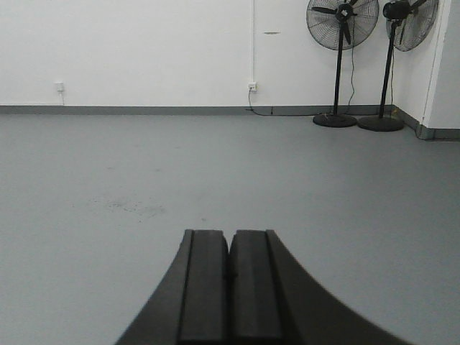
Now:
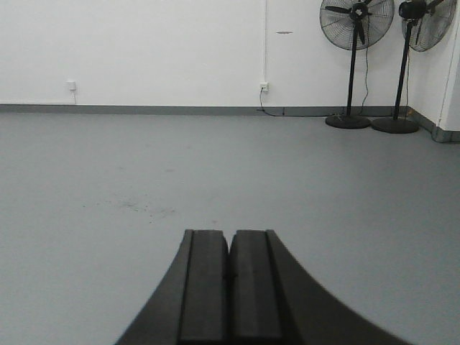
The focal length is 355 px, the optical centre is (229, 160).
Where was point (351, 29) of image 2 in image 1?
[337, 29]
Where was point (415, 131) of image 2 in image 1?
[400, 129]
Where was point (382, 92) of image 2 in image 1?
[368, 91]
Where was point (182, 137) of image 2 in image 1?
[172, 137]
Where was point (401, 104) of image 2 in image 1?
[386, 103]
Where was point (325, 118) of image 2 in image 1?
[312, 118]
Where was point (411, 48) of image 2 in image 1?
[395, 48]
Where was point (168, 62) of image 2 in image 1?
[157, 62]
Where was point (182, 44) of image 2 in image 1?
[171, 45]
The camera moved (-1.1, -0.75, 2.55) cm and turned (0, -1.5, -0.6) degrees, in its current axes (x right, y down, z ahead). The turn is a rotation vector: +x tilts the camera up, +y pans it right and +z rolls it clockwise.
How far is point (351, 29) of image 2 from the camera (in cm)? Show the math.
In image 1: (337, 29)
Lens distortion: small
Without the rotation = (337, 29) rotated by (0, 1.5, 0.6) degrees = (349, 29)
Shift in x = 349 - 351 = -2 px, too small to triangulate
Estimated depth ~ 319.7 cm
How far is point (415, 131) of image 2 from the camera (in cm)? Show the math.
In image 1: (400, 129)
Lens distortion: small
Without the rotation = (400, 129) rotated by (0, 1.5, 0.6) degrees = (412, 130)
Shift in x = 412 - 415 = -3 px, too small to triangulate
Estimated depth ~ 307.2 cm
